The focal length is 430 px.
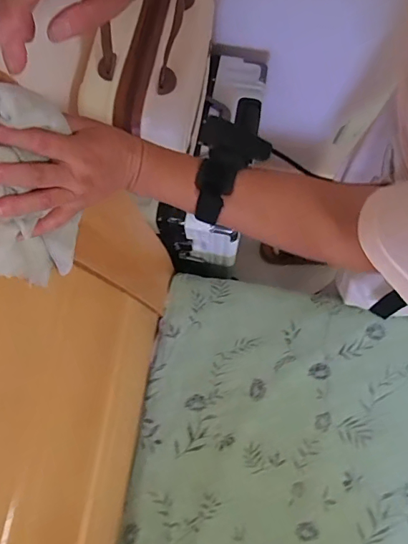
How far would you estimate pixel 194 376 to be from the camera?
861 millimetres

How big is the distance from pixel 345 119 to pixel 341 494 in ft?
2.807

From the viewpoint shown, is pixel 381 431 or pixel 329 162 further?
pixel 329 162

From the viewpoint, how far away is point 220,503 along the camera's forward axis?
0.819m

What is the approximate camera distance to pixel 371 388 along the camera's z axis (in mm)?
853

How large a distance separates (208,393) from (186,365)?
0.223 ft

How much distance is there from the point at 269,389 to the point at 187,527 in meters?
0.286

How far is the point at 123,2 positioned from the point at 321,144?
1049mm

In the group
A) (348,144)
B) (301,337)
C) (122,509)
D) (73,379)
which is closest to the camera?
(73,379)

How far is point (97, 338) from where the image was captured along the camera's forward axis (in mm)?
529

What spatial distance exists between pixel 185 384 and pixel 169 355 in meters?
0.064

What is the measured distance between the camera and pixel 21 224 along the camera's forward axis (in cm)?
35.3

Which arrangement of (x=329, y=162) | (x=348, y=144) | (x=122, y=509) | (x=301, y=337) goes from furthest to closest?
(x=329, y=162) → (x=348, y=144) → (x=301, y=337) → (x=122, y=509)

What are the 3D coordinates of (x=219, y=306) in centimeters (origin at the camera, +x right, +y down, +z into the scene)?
(3.2, 6.9, 89.8)

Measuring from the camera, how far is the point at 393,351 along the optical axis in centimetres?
86.6

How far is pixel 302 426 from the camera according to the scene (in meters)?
0.843

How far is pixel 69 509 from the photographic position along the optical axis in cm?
56.3

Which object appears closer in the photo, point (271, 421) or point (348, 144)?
point (271, 421)

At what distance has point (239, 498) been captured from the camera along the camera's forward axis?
32.29 inches

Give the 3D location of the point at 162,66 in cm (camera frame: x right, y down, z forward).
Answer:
(-5.5, -27.2, 55.6)

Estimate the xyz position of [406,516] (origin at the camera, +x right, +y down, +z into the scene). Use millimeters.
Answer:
(370, 445, 819)

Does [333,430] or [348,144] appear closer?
[333,430]

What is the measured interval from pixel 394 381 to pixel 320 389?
0.474 feet
